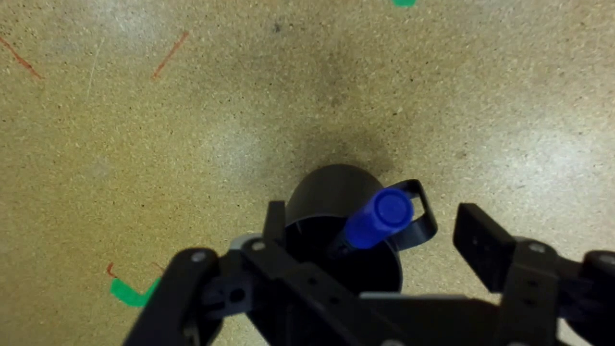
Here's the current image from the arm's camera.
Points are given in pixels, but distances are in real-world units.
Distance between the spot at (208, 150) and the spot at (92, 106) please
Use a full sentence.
From the spot at (208, 150) to the spot at (92, 106) it is 114 mm.
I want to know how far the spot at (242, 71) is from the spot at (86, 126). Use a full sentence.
The distance from the spot at (242, 71) to the spot at (86, 126) is 164 mm.
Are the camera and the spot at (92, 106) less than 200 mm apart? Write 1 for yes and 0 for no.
0
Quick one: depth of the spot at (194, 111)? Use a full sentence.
The range from the camera to the spot at (194, 111) is 303 mm.
